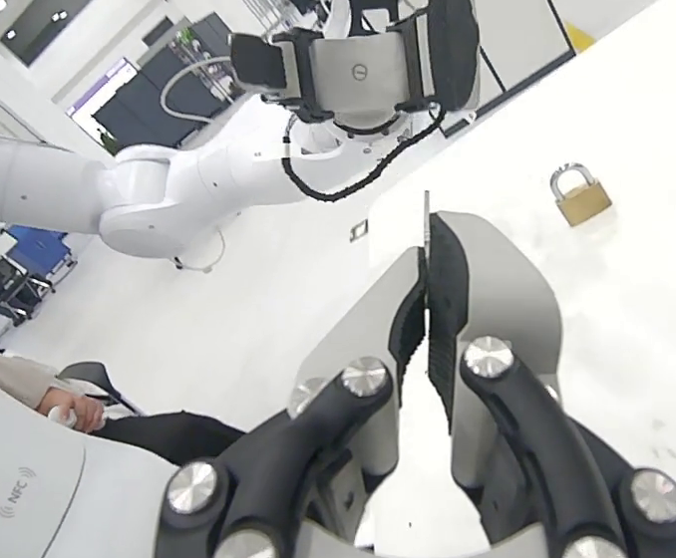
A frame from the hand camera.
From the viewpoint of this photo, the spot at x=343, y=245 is two thousand four hundred thirty-nine millimetres away.
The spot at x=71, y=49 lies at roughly five thousand nine hundred eighty-four millimetres from the camera.
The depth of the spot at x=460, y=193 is six hundred nineteen millimetres.
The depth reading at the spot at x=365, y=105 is two hundred seventy-two millimetres.
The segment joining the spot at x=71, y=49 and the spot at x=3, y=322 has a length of three thousand three hundred seventeen millimetres.
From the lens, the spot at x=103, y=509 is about four hundred thirty-two millimetres away.
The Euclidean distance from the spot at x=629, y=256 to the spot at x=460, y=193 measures two hundred eighty-one millimetres.
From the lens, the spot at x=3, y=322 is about five thousand three hundred twenty millimetres away.
